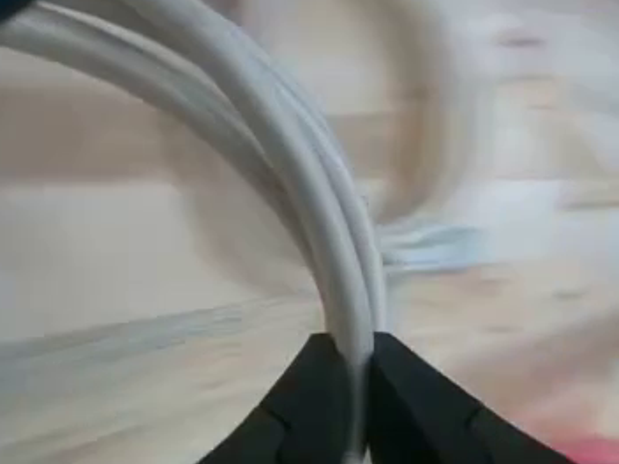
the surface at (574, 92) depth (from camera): 0.39 meters
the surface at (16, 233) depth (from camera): 0.17 meters
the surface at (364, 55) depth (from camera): 0.27 meters
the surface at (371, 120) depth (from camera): 0.27 meters
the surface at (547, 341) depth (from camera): 0.36 meters
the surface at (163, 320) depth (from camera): 0.20 meters
